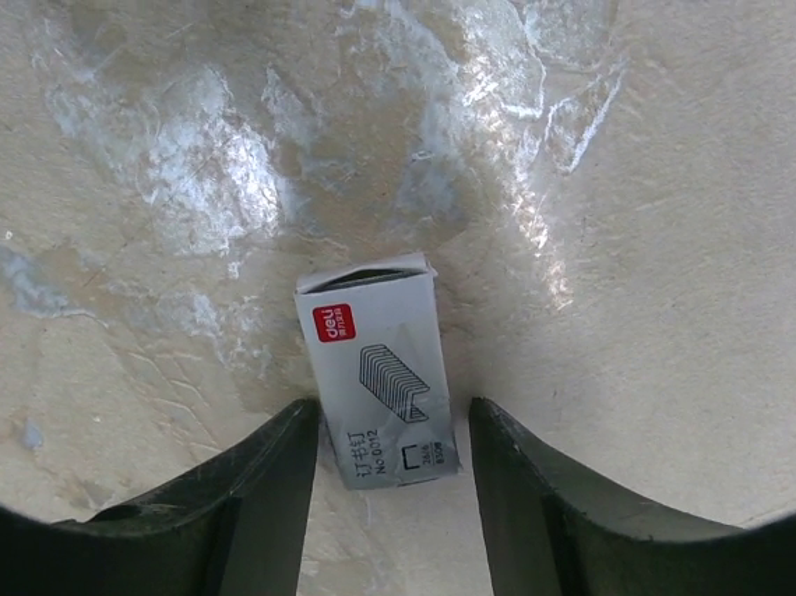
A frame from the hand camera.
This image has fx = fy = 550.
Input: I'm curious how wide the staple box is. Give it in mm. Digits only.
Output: 30
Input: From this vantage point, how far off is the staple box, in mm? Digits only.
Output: 122
